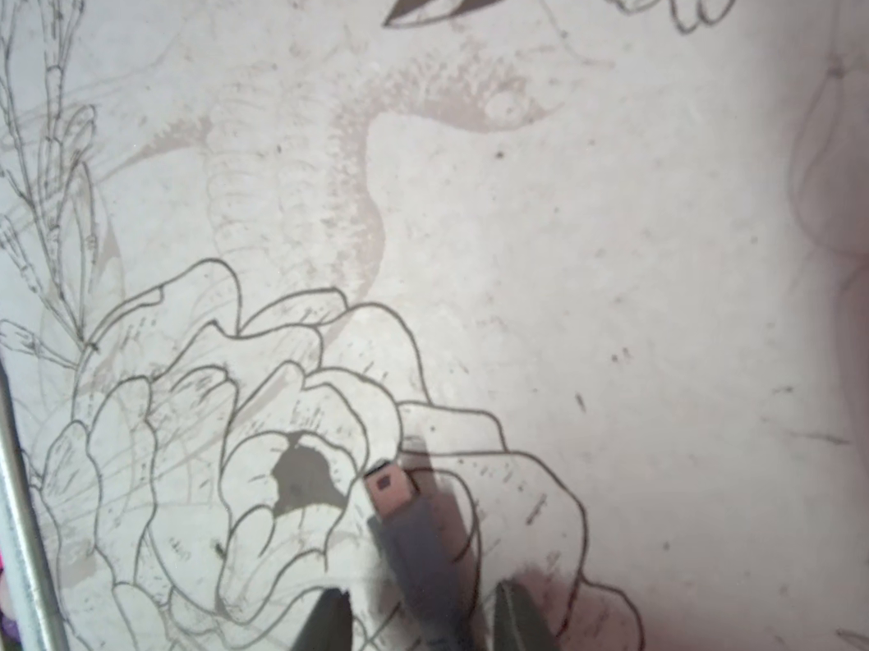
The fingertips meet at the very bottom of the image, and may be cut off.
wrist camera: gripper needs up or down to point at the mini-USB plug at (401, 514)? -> up
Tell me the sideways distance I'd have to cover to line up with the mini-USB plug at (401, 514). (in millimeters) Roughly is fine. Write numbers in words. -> left by four millimetres
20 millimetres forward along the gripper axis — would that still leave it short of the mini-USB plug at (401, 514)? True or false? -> false
